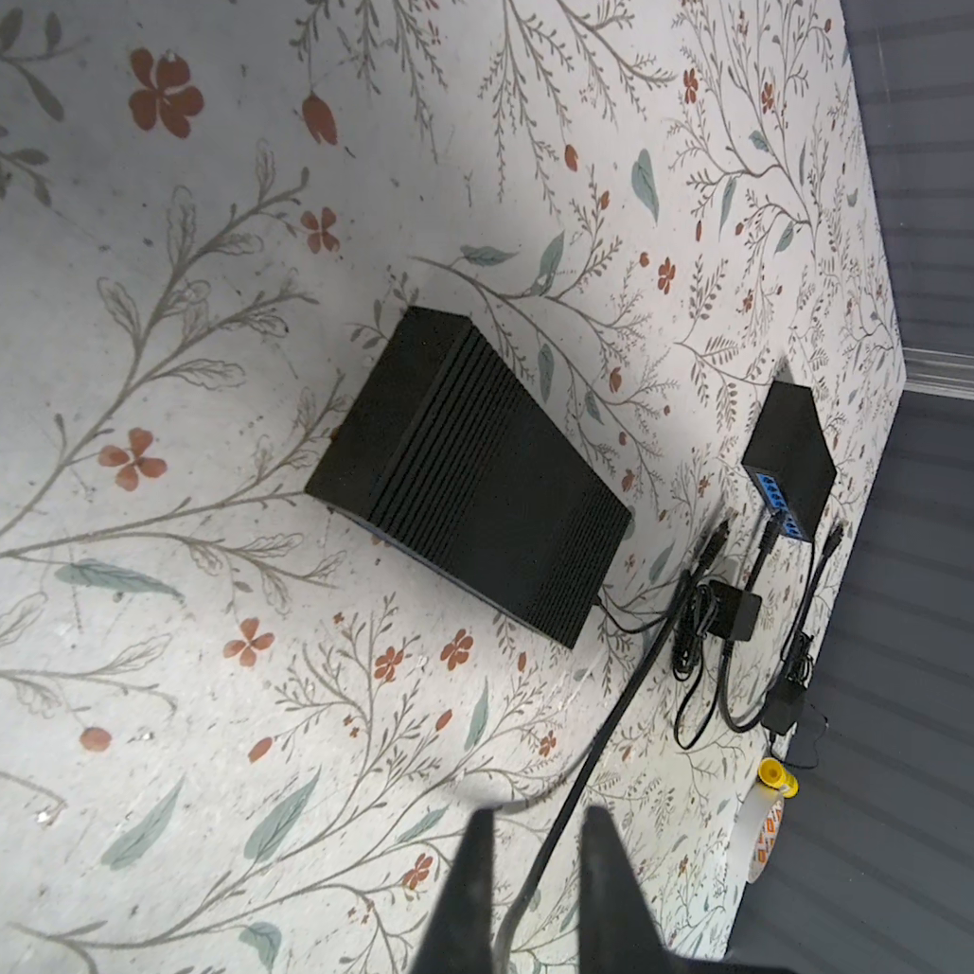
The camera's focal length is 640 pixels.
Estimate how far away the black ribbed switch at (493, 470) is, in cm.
21.3
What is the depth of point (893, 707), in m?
0.762
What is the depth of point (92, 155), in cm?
13.8
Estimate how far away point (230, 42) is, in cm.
15.3
